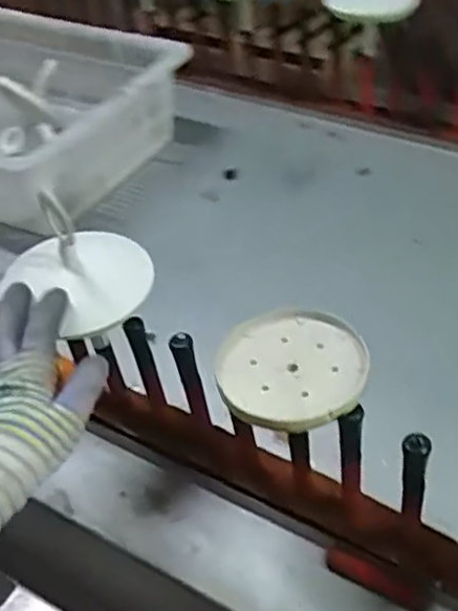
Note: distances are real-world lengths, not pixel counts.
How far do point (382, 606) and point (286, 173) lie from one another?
0.672 m

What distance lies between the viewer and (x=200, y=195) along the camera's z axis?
103.6cm

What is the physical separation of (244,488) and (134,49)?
76.5cm

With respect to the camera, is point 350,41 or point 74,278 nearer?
point 74,278

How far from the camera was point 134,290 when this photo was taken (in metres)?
0.581

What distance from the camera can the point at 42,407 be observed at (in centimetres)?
49.3

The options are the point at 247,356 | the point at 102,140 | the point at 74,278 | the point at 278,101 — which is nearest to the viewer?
the point at 247,356

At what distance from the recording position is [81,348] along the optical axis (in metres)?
0.570

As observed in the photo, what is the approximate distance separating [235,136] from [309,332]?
636mm

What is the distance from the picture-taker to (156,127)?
3.550 ft

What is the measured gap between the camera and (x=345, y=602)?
1.809 ft

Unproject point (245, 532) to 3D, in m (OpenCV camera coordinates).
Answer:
(0.015, 0.204, 0.610)

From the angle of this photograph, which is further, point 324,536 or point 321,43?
point 321,43

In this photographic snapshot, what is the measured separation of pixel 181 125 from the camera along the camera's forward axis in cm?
116.2

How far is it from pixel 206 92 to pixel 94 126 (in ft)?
1.059

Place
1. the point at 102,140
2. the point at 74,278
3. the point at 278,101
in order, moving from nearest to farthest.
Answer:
the point at 74,278
the point at 102,140
the point at 278,101

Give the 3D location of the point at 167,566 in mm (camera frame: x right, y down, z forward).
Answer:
(-55, 231, 604)

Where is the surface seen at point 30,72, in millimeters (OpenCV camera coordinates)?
(-311, -367, 1179)

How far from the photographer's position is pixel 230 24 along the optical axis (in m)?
1.137

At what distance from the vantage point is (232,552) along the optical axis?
0.601m

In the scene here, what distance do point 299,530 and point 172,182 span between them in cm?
60.7

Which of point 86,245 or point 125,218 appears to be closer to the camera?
point 86,245

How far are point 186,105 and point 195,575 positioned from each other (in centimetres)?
81.8
